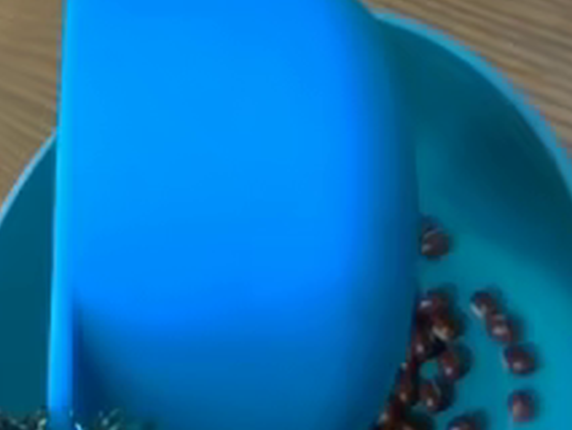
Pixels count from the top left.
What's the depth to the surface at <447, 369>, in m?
0.230 m

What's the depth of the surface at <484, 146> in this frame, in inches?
8.1 in

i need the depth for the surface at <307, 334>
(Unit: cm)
11.3 cm

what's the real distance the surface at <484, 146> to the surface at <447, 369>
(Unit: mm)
59 mm

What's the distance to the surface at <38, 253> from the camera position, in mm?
251 mm

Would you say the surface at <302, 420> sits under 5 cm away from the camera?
No

